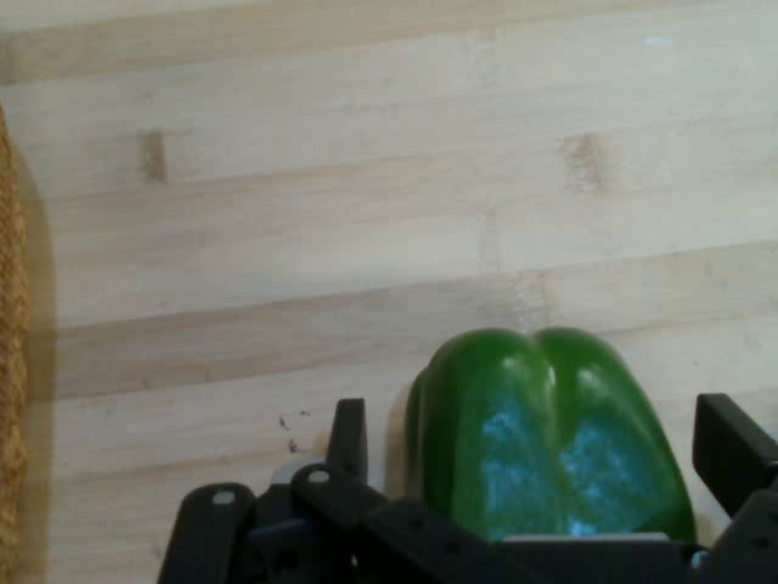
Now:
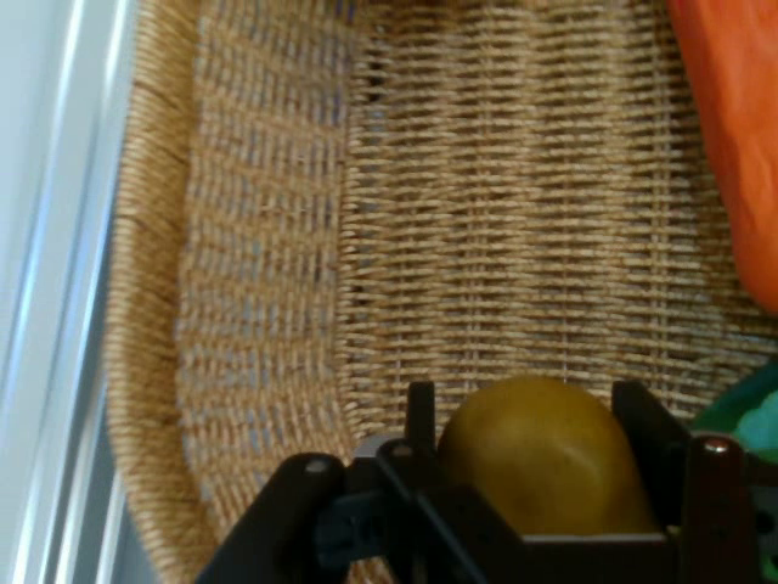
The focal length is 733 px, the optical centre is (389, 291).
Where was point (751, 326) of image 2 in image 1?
out of view
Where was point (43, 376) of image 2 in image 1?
out of view
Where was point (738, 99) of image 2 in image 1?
out of view
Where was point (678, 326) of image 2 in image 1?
out of view
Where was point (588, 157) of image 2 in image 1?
out of view
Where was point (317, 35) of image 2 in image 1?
out of view
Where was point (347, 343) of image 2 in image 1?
out of view
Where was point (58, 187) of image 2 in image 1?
out of view
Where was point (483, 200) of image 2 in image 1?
out of view
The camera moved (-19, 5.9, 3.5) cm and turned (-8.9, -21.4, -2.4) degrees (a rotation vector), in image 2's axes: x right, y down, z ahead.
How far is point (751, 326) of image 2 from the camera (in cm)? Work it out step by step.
In image 1: out of view, so can't triangulate
Estimated depth ~ 22.4 cm
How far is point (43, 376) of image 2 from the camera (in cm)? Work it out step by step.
In image 1: out of view, so can't triangulate
Estimated depth ~ 34.7 cm
